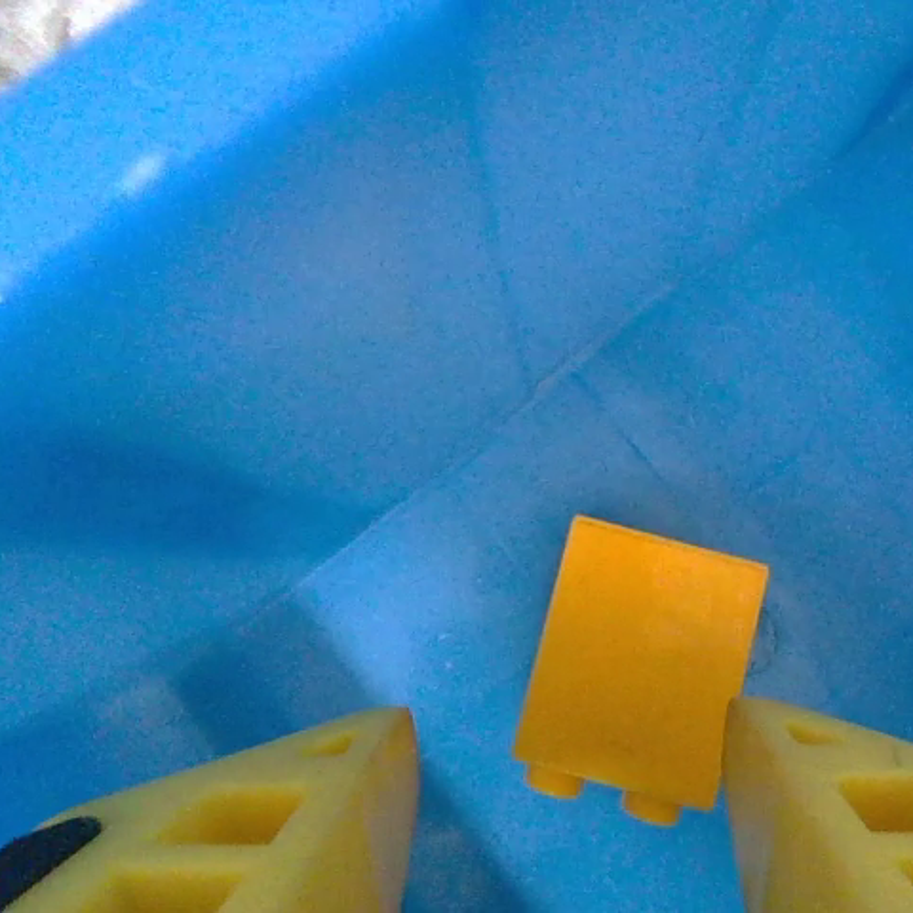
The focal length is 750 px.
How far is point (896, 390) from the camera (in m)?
0.15
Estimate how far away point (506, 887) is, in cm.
14.0
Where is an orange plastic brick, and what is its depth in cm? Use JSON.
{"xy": [643, 655], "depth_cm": 11.5}
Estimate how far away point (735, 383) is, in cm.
15.2
